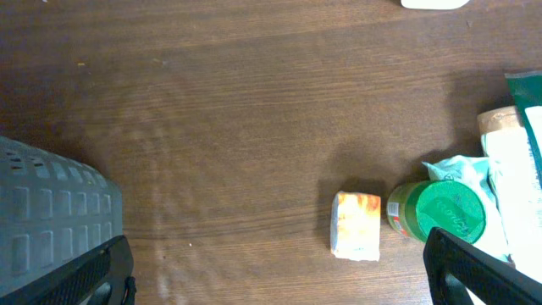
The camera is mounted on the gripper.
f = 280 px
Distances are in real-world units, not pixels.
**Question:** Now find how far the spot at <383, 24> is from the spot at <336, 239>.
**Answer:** Around 305 mm

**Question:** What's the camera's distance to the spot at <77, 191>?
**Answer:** Around 278 mm

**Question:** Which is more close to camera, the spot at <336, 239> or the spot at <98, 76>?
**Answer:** The spot at <336, 239>

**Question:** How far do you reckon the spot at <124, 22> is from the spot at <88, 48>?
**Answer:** Around 66 mm

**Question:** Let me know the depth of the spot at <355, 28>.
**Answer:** Around 393 mm

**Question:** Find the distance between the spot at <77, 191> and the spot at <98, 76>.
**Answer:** Around 201 mm

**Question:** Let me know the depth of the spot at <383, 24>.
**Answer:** Around 392 mm

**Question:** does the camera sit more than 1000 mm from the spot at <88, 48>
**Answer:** No

